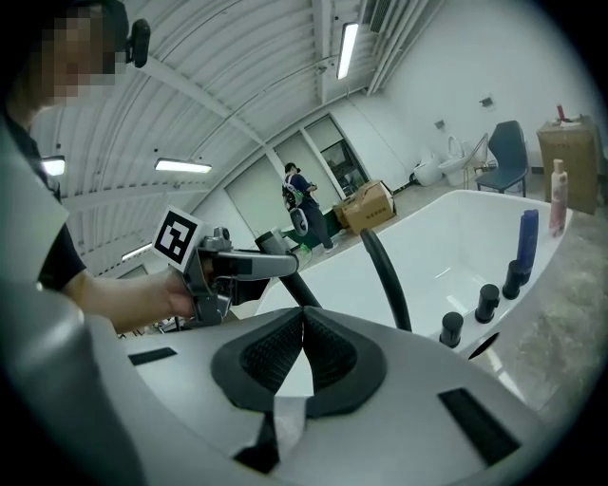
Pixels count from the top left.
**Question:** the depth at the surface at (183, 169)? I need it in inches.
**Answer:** 68.3 in

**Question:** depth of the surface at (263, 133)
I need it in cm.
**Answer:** 280.0 cm

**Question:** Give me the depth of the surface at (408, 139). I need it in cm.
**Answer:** 264.1 cm

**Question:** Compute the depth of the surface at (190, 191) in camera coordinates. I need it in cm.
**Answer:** 267.7 cm

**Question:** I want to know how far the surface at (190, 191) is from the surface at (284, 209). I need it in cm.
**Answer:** 232.5 cm

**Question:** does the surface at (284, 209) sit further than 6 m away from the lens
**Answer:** Nope

